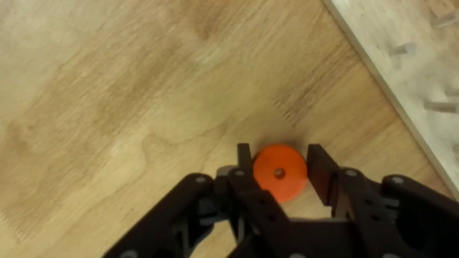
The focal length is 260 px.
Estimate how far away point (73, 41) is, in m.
0.19
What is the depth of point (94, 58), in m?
0.19
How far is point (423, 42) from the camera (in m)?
0.16
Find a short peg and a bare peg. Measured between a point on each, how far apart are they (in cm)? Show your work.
Short peg: pixel (407, 48), depth ≈ 14.6 cm
Bare peg: pixel (443, 22), depth ≈ 15.4 cm
Offset in the image plane ≈ 3.2 cm
Depth offset = 15.4 - 14.6 = 0.8 cm
Straight-line distance = sqrt(offset in the image plane^2 + depth offset^2) = sqrt(3.2^2 + 0.8^2) = 3.3 cm
